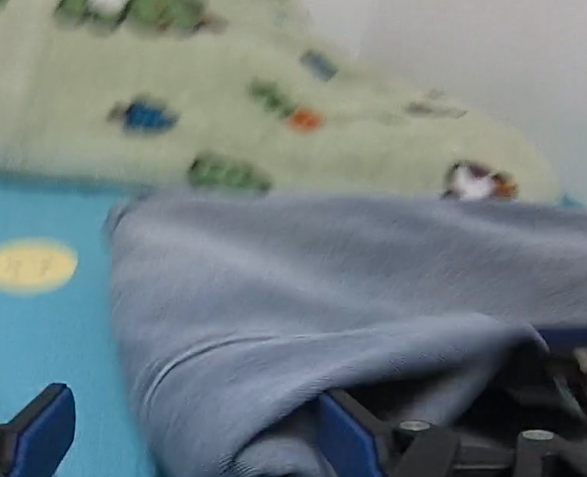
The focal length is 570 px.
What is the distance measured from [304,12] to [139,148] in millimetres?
743

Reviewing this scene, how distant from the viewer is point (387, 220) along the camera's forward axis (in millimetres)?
327

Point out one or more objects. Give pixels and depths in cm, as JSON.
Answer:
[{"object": "green blanket", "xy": [108, 65], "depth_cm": 51.6}]

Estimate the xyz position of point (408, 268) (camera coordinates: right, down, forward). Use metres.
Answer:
(0.065, 0.016, 0.313)

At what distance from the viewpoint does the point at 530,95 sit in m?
0.85

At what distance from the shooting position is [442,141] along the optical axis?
1.957 ft

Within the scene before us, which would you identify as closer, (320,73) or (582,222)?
(582,222)

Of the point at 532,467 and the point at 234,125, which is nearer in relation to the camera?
the point at 532,467

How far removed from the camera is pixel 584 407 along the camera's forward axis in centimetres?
18.3

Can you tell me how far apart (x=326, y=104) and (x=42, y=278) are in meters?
0.38

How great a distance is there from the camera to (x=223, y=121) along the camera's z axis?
527mm

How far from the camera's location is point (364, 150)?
1.817 feet

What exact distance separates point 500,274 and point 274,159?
0.860 feet

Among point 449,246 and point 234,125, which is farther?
point 234,125

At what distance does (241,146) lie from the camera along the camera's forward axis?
0.52 m

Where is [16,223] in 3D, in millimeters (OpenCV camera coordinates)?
(-214, -13, 402)

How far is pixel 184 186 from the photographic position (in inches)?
19.11

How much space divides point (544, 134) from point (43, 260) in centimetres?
76.9
